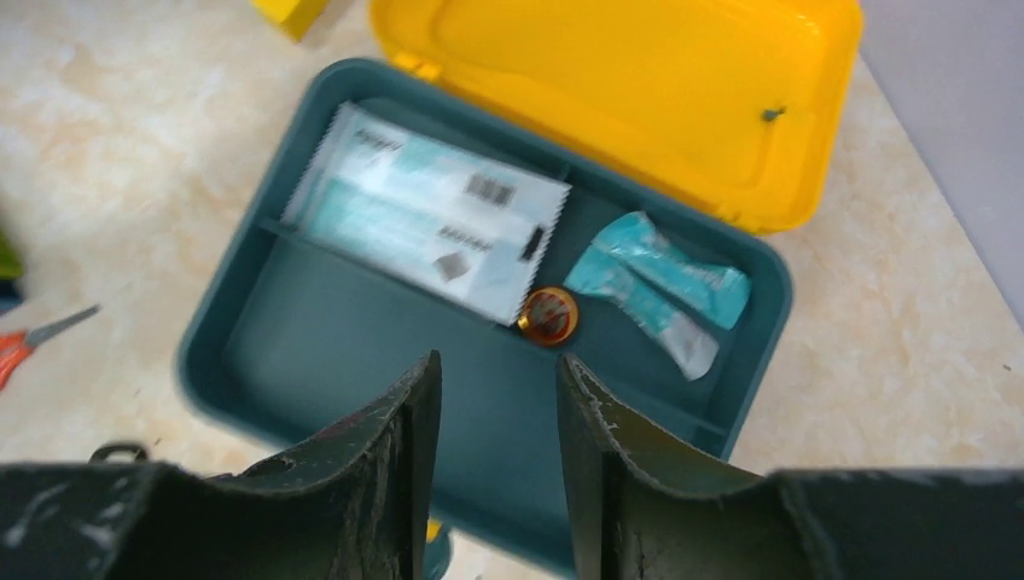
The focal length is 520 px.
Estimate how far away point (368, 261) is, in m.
0.217
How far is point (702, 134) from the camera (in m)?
0.263
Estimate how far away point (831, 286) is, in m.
0.347
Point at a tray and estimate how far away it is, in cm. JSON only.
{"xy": [498, 369], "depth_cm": 22.7}
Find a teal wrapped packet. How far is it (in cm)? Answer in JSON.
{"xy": [674, 278], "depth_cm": 22.9}
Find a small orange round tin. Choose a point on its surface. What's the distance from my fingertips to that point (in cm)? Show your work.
Where the fingertips would meet: at (498, 365), depth ≈ 14.9 cm
Small orange round tin: at (548, 317), depth ≈ 22.4 cm
Forward = object depth - fingertip depth = 22.4 - 14.9 = 7.5 cm
Right of the fingertips ≈ 1.9 cm
Down from the fingertips ≈ -1.0 cm
Straight-line distance = sqrt(forward^2 + right^2 + down^2) = sqrt(7.5^2 + 1.9^2 + (-1.0)^2) = 7.8 cm
